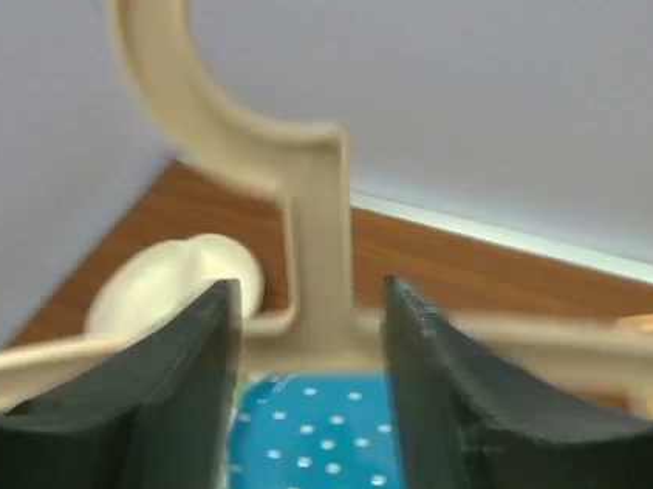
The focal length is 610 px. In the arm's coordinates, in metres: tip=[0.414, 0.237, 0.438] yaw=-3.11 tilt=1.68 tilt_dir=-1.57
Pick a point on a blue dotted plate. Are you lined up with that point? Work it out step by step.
Blue dotted plate: pixel (311, 449)
Going straight down, the gripper lands at: (306, 291)
Offset right in the image ≈ -0.118 m
Offset up in the image ≈ 0.157 m (measured parallel to the ground, though from here the point appears below the landing spot)
Image right, in the arm's axes = (cos(yaw), sin(yaw)) = (cos(-3.11), sin(-3.11)) = (-1.000, -0.032)
Image up, in the arm's axes = (-sin(yaw), cos(yaw)) = (0.032, -1.000)
Move = offset right · image right + offset up · image up = -0.118 · (-1.000, -0.032) + 0.157 · (0.032, -1.000) = (0.123, -0.153) m
New position = tip + move = (0.414, 0.237) + (0.123, -0.153) = (0.537, 0.084) m
Distance to move = √(0.123² + (-0.153)²) = 0.196 m
Lined up (within 0.02 m)? 0.196 ≥ 0.02, so no
